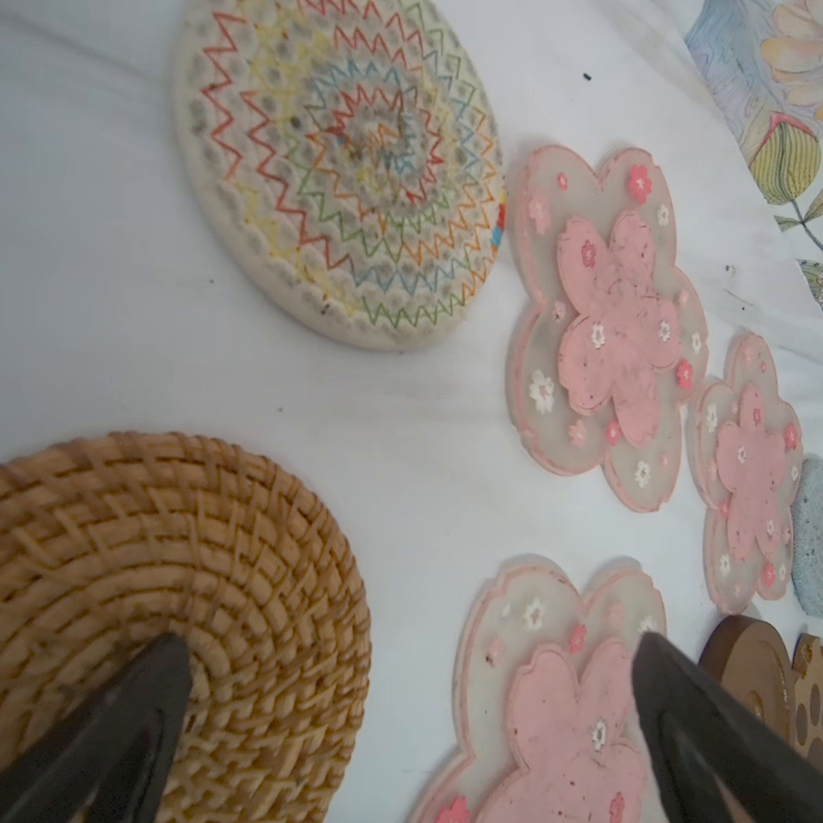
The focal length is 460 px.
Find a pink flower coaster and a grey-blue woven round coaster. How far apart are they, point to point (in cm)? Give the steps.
Pink flower coaster: pixel (611, 344), depth ~ 20.0 cm
Grey-blue woven round coaster: pixel (821, 524), depth ~ 33.2 cm
Difference in the image plane ~ 23.5 cm
Depth difference = 33.2 - 20.0 = 13.2 cm
Total distance = sqrt(difference in the image plane**2 + depth difference**2) = sqrt(23.5**2 + 13.2**2) = 27.0 cm
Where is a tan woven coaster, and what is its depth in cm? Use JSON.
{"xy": [122, 538], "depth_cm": 9.2}
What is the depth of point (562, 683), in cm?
17.3
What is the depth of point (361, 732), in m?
0.126
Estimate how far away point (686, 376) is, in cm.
23.6
